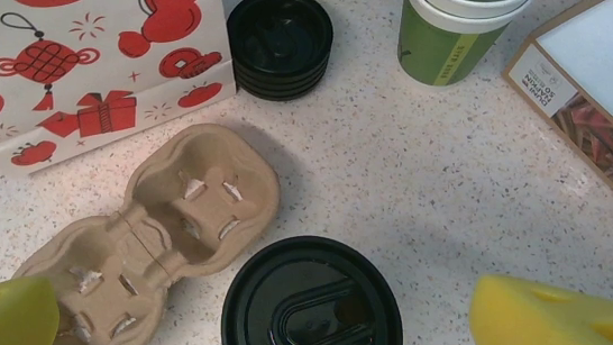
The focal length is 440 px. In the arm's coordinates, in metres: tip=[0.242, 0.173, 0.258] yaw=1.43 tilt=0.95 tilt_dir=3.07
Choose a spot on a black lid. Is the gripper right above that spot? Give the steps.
Black lid: at (312, 332)
Where the gripper would land: (287, 336)
Gap right in the image ≈ 0.012 m
Gap up in the image ≈ 0.002 m
Image right, in the arm's axes = (cos(yaw), sin(yaw)) = (cos(1.43), sin(1.43)) = (0.140, 0.990)
Image up, in the arm's axes = (-sin(yaw), cos(yaw)) = (-0.990, 0.140)
Move = gap right · image right + gap up · image up = 0.012 · (0.140, 0.990) + 0.002 · (-0.990, 0.140) = (0.000, 0.012) m
Target = tip + move = (0.242, 0.173) + (0.000, 0.012) = (0.242, 0.185) m
Distance to move = √(0.000² + 0.012²) = 0.012 m
Lined up (within 0.02 m)? 0.012 < 0.02, so yes
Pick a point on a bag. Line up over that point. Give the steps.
Bag: at (60, 28)
Where the gripper would land: (287, 336)
Gap right in the image ≈ -0.130 m
Gap up in the image ≈ 0.166 m
Image right, in the arm's axes = (cos(yaw), sin(yaw)) = (cos(1.43), sin(1.43)) = (0.140, 0.990)
Image up, in the arm's axes = (-sin(yaw), cos(yaw)) = (-0.990, 0.140)
Move = gap right · image right + gap up · image up = -0.130 · (0.140, 0.990) + 0.166 · (-0.990, 0.140) = (-0.183, -0.105) m
Target = tip + move = (0.242, 0.173) + (-0.183, -0.105) = (0.059, 0.068) m
Distance to move = √((-0.183)² + (-0.105)²) = 0.211 m
Already lined up (within 0.02 m)? 0.211 ≥ 0.02, so no
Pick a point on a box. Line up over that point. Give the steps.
Box: at (559, 71)
Where the gripper would land: (287, 336)
Gap right in the image ≈ 0.205 m
Gap up in the image ≈ 0.180 m
Image right, in the arm's axes = (cos(yaw), sin(yaw)) = (cos(1.43), sin(1.43)) = (0.140, 0.990)
Image up, in the arm's axes = (-sin(yaw), cos(yaw)) = (-0.990, 0.140)
Move = gap right · image right + gap up · image up = 0.205 · (0.140, 0.990) + 0.180 · (-0.990, 0.140) = (-0.149, 0.228) m
Target = tip + move = (0.242, 0.173) + (-0.149, 0.228) = (0.093, 0.401) m
Distance to move = √((-0.149)² + 0.228²) = 0.272 m
Already lined up (within 0.02 m)? 0.272 ≥ 0.02, so no
